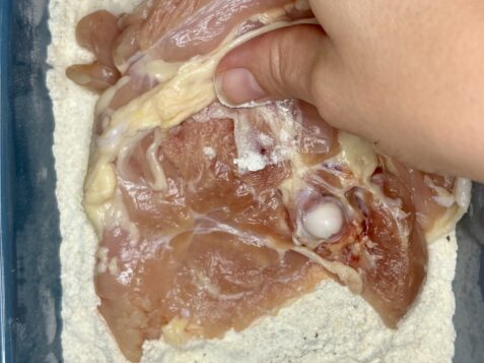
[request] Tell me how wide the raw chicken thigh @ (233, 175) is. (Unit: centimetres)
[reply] For the raw chicken thigh @ (233, 175), the width is 11.4 cm.
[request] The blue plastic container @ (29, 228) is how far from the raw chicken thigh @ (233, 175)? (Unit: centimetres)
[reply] Taking depth into account, the raw chicken thigh @ (233, 175) and the blue plastic container @ (29, 228) are 6.9 cm apart.
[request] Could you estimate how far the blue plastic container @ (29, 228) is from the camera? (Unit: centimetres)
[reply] The blue plastic container @ (29, 228) is at a depth of 45.1 cm.
